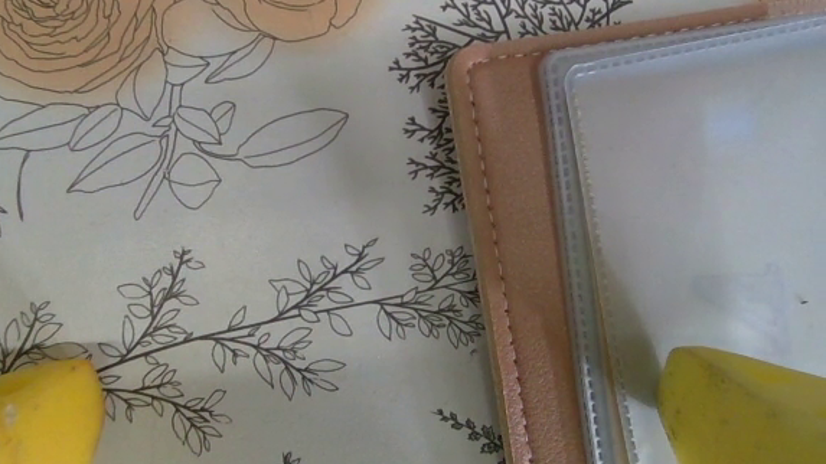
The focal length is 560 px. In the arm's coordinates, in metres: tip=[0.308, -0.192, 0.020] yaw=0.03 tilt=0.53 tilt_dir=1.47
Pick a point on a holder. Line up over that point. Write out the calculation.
Holder: pixel (509, 262)
Spot straight below the gripper: (377, 372)
Gap right in the picture ~ 0.022 m
Gap up in the picture ~ 0.019 m
Picture right, in the arm's axes = (cos(yaw), sin(yaw)) = (cos(0.03), sin(0.03)) = (1.000, 0.030)
Picture up, in the arm's axes = (-sin(yaw), cos(yaw)) = (-0.030, 1.000)
Move = gap right * picture right + gap up * picture up = 0.022 * (1.000, 0.030) + 0.019 * (-0.030, 1.000) = (0.021, 0.020) m
Target = tip + move = (0.308, -0.192) + (0.021, 0.020) = (0.329, -0.172) m
Length of the move = sqrt(0.021**2 + 0.020**2) = 0.029 m
Lined up before the move (within 0.02 m)? 0.029 >= 0.02, so no
